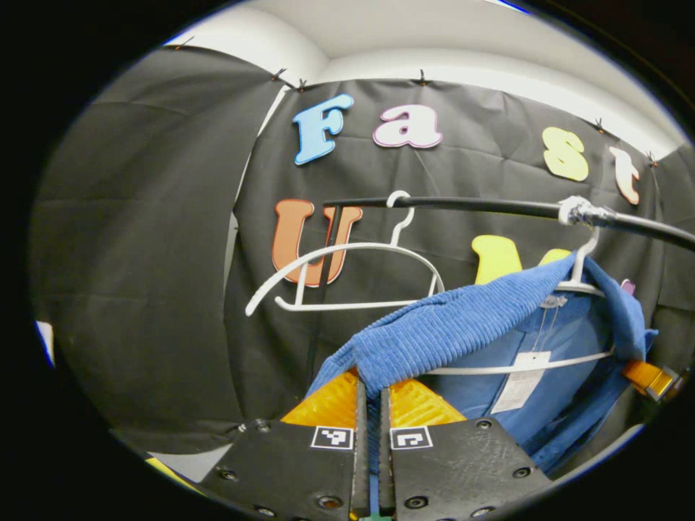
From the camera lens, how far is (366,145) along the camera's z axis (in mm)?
652

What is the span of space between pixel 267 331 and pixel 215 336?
19.7 centimetres

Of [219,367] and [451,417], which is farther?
[219,367]

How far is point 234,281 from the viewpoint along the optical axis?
0.78 meters

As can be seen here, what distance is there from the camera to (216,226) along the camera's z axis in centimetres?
67.0

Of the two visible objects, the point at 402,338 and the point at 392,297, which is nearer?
the point at 402,338

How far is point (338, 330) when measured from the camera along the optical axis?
64.5 cm

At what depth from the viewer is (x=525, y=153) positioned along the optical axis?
0.47 m

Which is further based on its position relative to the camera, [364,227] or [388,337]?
[364,227]

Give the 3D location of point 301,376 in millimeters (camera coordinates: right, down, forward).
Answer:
(-185, 490, 757)

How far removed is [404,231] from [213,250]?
0.60 metres

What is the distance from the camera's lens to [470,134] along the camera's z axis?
0.54 metres

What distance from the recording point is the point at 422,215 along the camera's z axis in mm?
584

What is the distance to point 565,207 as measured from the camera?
0.12 metres

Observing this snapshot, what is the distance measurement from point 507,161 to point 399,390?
719mm

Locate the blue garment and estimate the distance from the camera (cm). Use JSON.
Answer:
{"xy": [462, 329], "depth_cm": 10.9}

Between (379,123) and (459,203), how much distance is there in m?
0.61

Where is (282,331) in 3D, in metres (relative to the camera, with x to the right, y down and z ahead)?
(-0.225, 0.269, 0.733)
